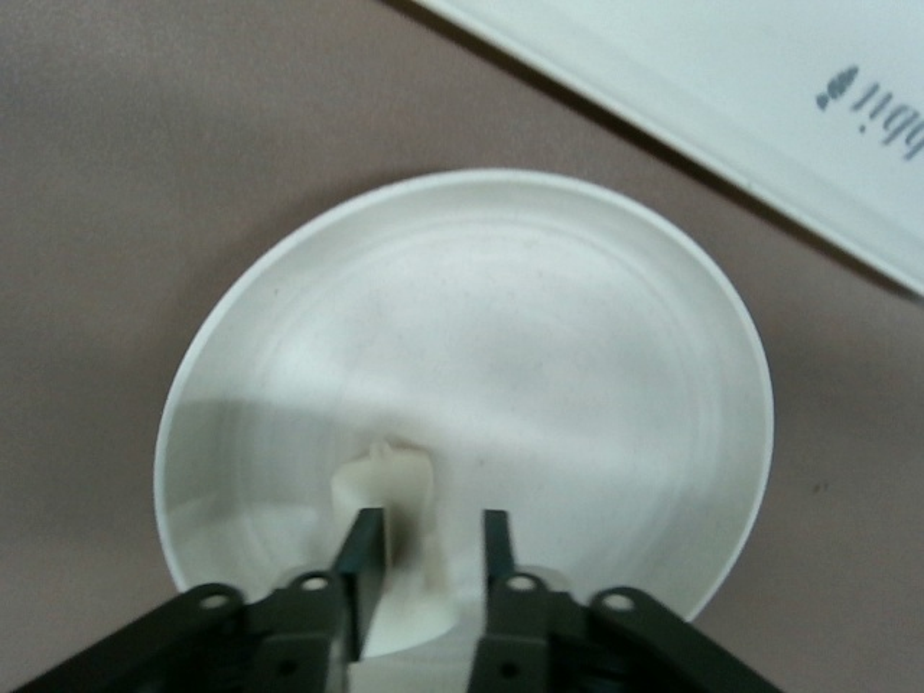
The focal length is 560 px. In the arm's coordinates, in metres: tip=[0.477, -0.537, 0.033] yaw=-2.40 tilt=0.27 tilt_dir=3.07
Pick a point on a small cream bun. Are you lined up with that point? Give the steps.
Small cream bun: pixel (391, 491)
Where the gripper would land: (429, 552)
Offset right in the picture ≈ -0.010 m
Offset up in the picture ≈ 0.017 m
Picture right, in the arm's axes = (cos(yaw), sin(yaw)) = (cos(-2.40), sin(-2.40)) = (-0.737, -0.675)
Picture up, in the arm's axes = (-sin(yaw), cos(yaw)) = (0.675, -0.737)
Move = offset right × picture right + offset up × picture up = -0.010 × (-0.737, -0.675) + 0.017 × (0.675, -0.737) = (0.019, -0.006) m
New position = tip + move = (0.477, -0.537) + (0.019, -0.006) = (0.496, -0.543) m
Length of the move = √(0.019² + (-0.006)²) = 0.01992 m
Lined up (within 0.02 m)? 0.01992 < 0.02, so yes
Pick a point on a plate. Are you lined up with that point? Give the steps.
Plate: pixel (579, 363)
Where the gripper would land: (429, 552)
Offset right in the picture ≈ 0.054 m
Offset up in the picture ≈ 0.051 m
Picture right, in the arm's axes = (cos(yaw), sin(yaw)) = (cos(-2.40), sin(-2.40)) = (-0.737, -0.675)
Picture up, in the arm's axes = (-sin(yaw), cos(yaw)) = (0.675, -0.737)
Move = offset right × picture right + offset up × picture up = 0.054 × (-0.737, -0.675) + 0.051 × (0.675, -0.737) = (-0.005, -0.074) m
New position = tip + move = (0.477, -0.537) + (-0.005, -0.074) = (0.472, -0.611) m
Length of the move = √((-0.005)² + (-0.074)²) = 0.074 m
Lined up (within 0.02 m)? 0.074 ≥ 0.02, so no
